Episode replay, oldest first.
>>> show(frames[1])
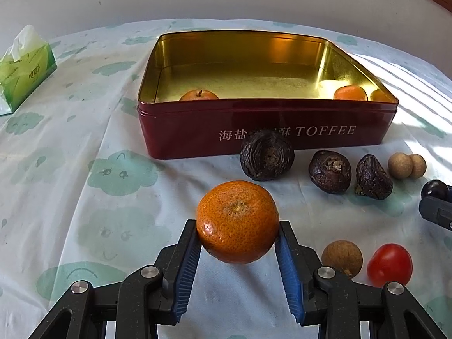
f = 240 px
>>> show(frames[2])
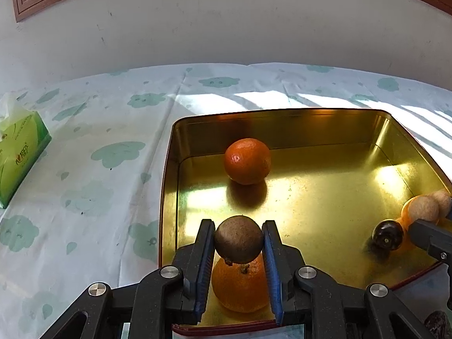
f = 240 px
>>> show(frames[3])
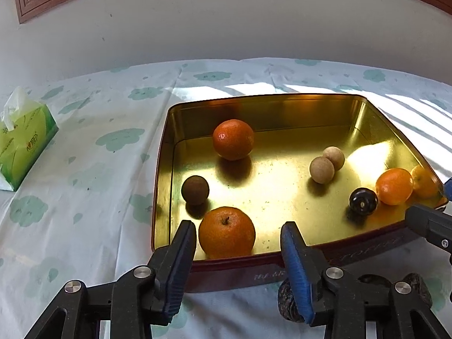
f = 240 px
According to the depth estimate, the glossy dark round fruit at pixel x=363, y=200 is 7.2 inches from the camera.
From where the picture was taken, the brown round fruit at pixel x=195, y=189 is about 7.7 inches away.
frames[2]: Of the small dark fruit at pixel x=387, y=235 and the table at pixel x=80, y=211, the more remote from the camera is the table.
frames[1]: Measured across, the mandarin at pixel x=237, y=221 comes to 1.5 inches.
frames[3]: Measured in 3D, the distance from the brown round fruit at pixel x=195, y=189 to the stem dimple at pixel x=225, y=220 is 2.0 inches.
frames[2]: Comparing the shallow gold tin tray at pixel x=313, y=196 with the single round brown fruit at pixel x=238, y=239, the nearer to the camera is the single round brown fruit.
